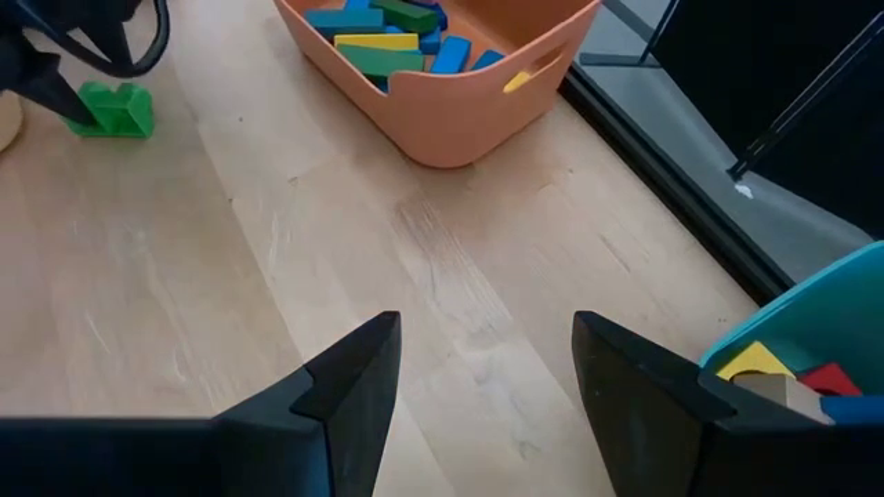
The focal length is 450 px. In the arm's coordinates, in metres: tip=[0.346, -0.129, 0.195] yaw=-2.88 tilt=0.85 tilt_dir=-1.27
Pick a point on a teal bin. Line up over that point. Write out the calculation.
Teal bin: pixel (815, 345)
Going straight down, the gripper lands at: (477, 428)
Gap right in the image ~ 0.215 m
Gap up in the image ~ 0.047 m
Image right, in the arm's axes = (cos(yaw), sin(yaw)) = (cos(-2.88), sin(-2.88)) = (-0.966, -0.259)
Image up, in the arm's axes = (-sin(yaw), cos(yaw)) = (0.259, -0.966)
Move = gap right * image right + gap up * image up = 0.215 * (-0.966, -0.259) + 0.047 * (0.259, -0.966) = (-0.196, -0.101) m
Goal = tip + move = (0.346, -0.129) + (-0.196, -0.101) = (0.150, -0.230) m
Distance to move = sqrt((-0.196)**2 + (-0.101)**2) = 0.220 m
Lined up to begin with (within 0.02 m)? 0.220 >= 0.02, so no
